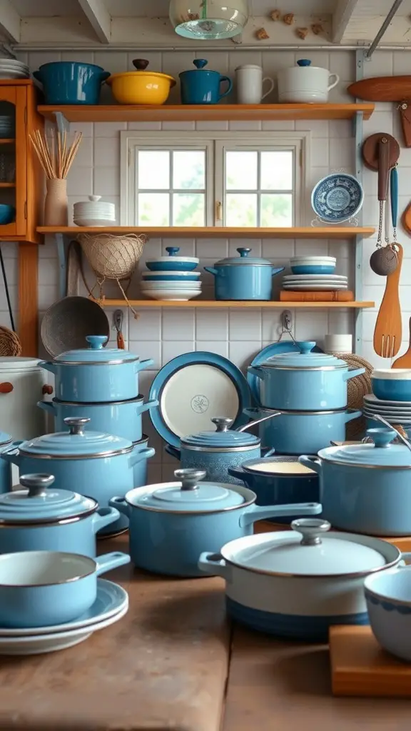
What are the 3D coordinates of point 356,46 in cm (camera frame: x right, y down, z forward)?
(62, -131, 329)

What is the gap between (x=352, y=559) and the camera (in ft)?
3.69

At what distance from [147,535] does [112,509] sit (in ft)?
0.24

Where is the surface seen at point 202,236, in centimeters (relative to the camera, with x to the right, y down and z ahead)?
(-1, -54, 335)

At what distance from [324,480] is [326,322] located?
1948mm

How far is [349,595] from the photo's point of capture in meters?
1.09

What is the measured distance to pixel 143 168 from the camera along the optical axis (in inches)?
134

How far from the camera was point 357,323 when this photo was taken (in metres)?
3.32

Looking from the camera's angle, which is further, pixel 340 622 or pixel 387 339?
pixel 387 339

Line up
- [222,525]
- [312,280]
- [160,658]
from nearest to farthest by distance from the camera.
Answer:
[160,658] → [222,525] → [312,280]

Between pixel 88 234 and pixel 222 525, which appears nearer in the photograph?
pixel 222 525

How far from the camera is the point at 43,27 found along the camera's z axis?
3.34 meters

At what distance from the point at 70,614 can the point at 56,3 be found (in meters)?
2.83

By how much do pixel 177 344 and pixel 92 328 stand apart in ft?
1.19

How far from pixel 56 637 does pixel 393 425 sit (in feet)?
5.19

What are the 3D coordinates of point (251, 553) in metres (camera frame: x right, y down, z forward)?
(0.07, 0.28, 1.17)

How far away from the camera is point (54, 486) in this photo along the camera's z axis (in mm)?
1534

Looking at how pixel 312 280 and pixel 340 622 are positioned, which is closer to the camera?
pixel 340 622

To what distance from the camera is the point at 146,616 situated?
120 centimetres

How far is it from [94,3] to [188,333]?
1324 millimetres

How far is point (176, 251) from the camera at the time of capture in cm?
314

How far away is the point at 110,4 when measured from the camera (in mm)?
3168

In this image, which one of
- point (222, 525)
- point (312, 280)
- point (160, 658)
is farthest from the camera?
point (312, 280)
